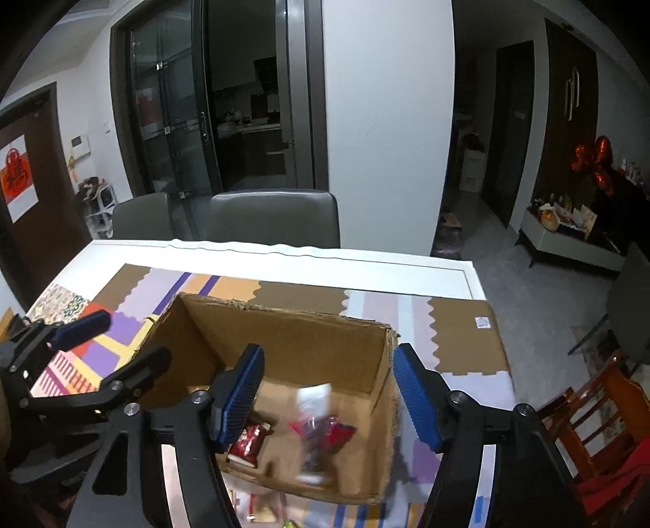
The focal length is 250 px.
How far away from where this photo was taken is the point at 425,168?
107.0cm

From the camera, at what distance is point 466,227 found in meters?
2.104

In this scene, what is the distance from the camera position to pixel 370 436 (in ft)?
0.822

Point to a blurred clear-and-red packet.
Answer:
(328,436)

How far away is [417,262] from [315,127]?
894 millimetres

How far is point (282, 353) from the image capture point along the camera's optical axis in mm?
266

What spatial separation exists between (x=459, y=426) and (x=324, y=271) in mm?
458

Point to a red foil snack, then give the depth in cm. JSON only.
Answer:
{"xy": [250, 440], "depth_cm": 23.6}

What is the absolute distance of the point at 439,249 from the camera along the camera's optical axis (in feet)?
4.938

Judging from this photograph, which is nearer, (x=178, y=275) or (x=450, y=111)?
(x=178, y=275)

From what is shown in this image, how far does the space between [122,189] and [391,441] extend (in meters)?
2.296

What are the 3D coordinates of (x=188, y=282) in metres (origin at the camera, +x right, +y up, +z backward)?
(-0.313, -0.005, -0.497)

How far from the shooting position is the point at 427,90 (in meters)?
0.813

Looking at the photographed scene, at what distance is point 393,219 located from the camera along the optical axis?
1.285 m

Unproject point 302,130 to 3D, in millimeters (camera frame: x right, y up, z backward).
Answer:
(-145, 809, -1182)

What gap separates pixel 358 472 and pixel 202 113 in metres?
1.673

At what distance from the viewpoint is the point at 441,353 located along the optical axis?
0.345m

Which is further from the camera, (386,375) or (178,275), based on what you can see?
(178,275)

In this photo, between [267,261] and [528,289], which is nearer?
[267,261]
